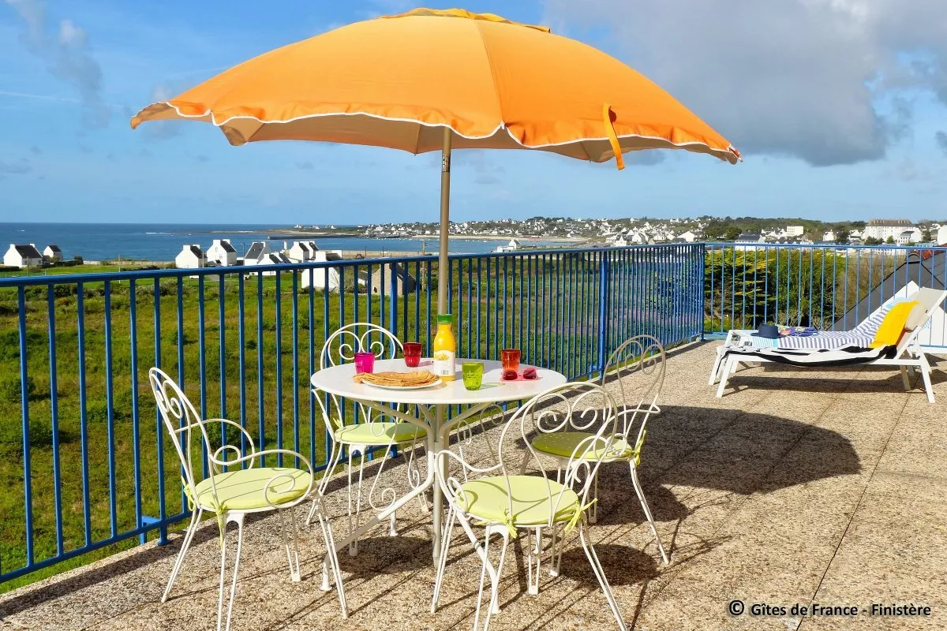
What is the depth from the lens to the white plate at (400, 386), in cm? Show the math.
Edge pixels: (361, 383), (442, 381)
Actual size across the view ≈ 31.6 cm
Apparent size = √((442 - 361)² + (383 - 381)²) = 81 px
Focal length ≈ 800 px
Distance from the camera = focal length · actual size / apparent size = 800 · 31.6 / 81 = 312.1 cm
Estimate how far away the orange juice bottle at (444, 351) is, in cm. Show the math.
Edge pixels: (445, 313), (445, 381)
Actual size across the view ≈ 28.1 cm
Apparent size = 381 - 313 = 68 px
Distance from the camera = focal length · actual size / apparent size = 800 · 28.1 / 68 = 330.6 cm
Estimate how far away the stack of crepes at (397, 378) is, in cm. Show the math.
Edge pixels: (356, 382), (439, 378)
Actual size across the view ≈ 33.1 cm
Apparent size = √((439 - 356)² + (382 - 378)²) = 83 px
Distance from the camera = focal length · actual size / apparent size = 800 · 33.1 / 83 = 319.0 cm
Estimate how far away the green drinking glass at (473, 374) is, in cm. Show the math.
Edge pixels: (472, 361), (472, 390)
Actual size across the view ≈ 11.3 cm
Apparent size = 390 - 361 = 29 px
Distance from the camera = focal length · actual size / apparent size = 800 · 11.3 / 29 = 311.7 cm
